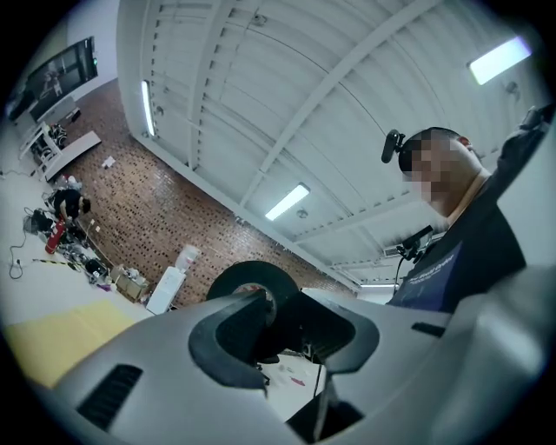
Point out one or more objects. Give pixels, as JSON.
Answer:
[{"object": "roll", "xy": [251, 276]}]

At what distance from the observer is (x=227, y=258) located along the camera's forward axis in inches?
101.00

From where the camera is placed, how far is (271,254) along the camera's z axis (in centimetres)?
310.6

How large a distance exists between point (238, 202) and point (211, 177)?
0.927 m

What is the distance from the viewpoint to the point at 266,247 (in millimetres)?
3092

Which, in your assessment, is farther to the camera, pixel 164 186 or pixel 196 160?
pixel 196 160

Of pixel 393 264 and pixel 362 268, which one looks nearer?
pixel 393 264

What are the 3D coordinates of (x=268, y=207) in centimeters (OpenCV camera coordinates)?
(-31.1, -36.1, 304.7)

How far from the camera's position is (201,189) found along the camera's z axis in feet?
8.845

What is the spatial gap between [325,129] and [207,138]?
6.987 feet

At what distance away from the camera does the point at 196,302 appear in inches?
78.87

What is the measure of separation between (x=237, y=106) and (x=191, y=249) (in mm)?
2428

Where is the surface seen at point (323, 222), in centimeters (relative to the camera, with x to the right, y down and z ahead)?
(87.1, 0.6, 262.0)

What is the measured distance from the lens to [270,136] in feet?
5.517

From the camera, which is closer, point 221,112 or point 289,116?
point 289,116

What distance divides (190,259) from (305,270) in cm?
271.8

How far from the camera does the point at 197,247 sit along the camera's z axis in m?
2.327

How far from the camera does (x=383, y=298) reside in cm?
307.5
